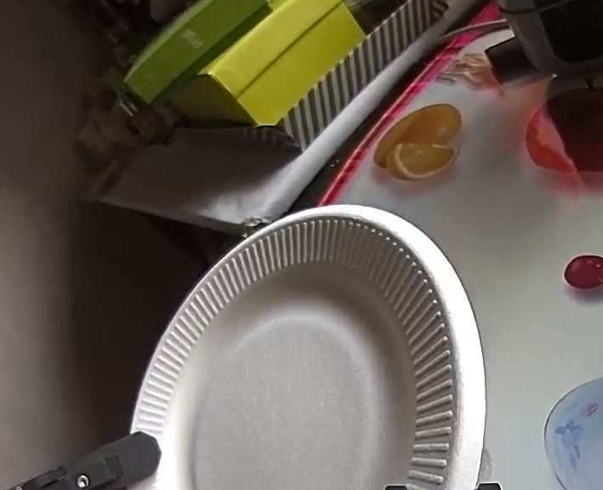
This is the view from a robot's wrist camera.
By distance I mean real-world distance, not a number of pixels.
Q: The spot at pixel x=94, y=106 and the spot at pixel x=321, y=136: distance? Reply in plain English.
A: Approximately 26.9 inches.
Q: The spot at pixel x=369, y=247 and the spot at pixel x=312, y=384: distance? Reply in plain English.
A: Approximately 2.0 inches.
Q: The spot at pixel x=522, y=233 and the spot at pixel x=31, y=322: distance? Reply in plain English.
A: Approximately 39.7 inches.
Q: depth of the spot at pixel x=369, y=247
Reply in plain English.
A: About 6.9 inches from the camera.
Q: How far off is the spot at pixel x=321, y=136 from whoever took this picture? Reply in plain English.
A: That's 18.0 inches.
Q: Which sits further from the lens, the spot at pixel x=94, y=106 or the spot at pixel x=522, y=233? Reply in plain English.
A: The more distant is the spot at pixel x=94, y=106.
